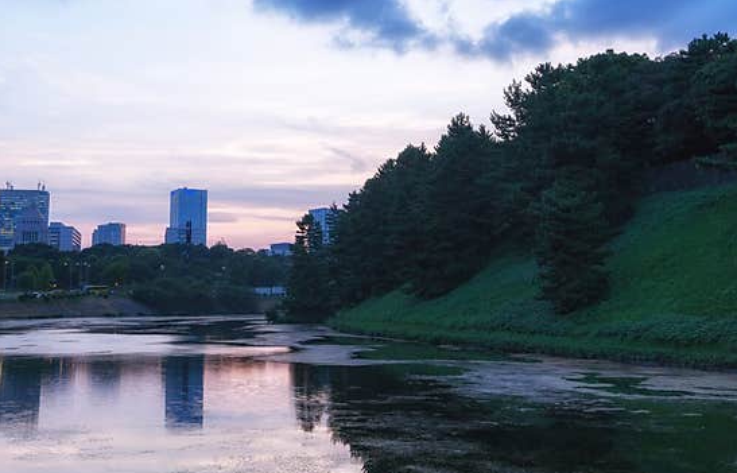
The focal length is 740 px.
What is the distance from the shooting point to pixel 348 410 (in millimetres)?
20681

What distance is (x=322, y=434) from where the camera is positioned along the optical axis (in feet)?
55.2

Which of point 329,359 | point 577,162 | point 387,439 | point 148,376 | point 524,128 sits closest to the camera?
point 387,439

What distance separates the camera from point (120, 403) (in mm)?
21106

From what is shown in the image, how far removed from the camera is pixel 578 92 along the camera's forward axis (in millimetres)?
63649

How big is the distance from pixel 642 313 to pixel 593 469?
3185cm

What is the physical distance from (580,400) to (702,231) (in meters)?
33.0

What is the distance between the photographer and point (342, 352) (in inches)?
1759

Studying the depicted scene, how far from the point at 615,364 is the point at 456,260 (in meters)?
34.6

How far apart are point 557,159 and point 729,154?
41.8ft

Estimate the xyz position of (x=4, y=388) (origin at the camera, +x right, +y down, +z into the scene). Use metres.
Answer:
(-12.23, 5.13, 23.90)

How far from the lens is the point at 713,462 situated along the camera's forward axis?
1416 cm

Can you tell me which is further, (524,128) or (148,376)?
(524,128)

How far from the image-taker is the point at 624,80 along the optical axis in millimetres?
64379

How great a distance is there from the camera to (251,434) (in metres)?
16.8

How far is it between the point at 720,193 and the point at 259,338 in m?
36.7

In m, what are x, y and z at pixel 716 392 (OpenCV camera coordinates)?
(11.33, 5.12, 25.27)

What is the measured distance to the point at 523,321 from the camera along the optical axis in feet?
167

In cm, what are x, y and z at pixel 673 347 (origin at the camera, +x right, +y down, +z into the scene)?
(1473, 537, 3732)

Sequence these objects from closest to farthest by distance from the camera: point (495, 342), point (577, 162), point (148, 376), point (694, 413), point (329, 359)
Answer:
point (694, 413) → point (148, 376) → point (329, 359) → point (495, 342) → point (577, 162)

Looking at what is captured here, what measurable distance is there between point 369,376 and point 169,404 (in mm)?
10496

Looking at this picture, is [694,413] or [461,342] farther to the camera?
[461,342]

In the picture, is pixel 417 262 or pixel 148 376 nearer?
pixel 148 376
